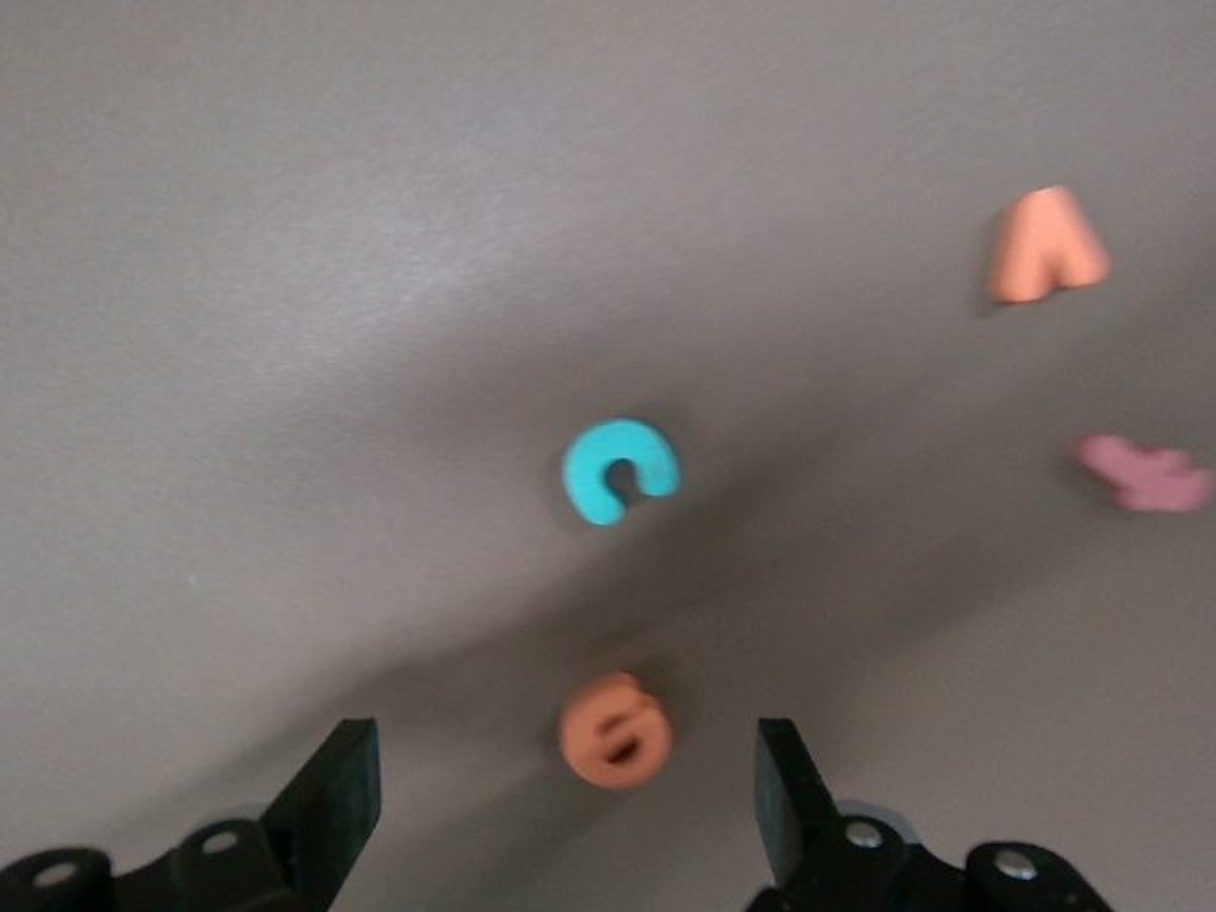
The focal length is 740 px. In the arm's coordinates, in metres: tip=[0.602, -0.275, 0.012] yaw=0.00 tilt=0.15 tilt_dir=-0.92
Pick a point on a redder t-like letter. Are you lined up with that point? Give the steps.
Redder t-like letter: at (1142, 472)
Spot straight below the gripper: (566, 711)
Offset right in the picture ≈ 0.144 m
Offset up in the picture ≈ 0.054 m
Picture right, in the arm's axes = (cos(yaw), sin(yaw)) = (cos(0.00), sin(0.00)) = (1.000, 0.000)
Picture up, in the arm's axes = (-sin(yaw), cos(yaw)) = (0.000, 1.000)
Move = offset right × picture right + offset up × picture up = 0.144 × (1.000, 0.000) + 0.054 × (0.000, 1.000) = (0.144, 0.054) m
Goal = tip + move = (0.602, -0.275) + (0.144, 0.054) = (0.746, -0.221) m
Distance to move = √(0.144² + 0.054²) = 0.154 m
Lined up (within 0.02 m)? 0.154 ≥ 0.02, so no
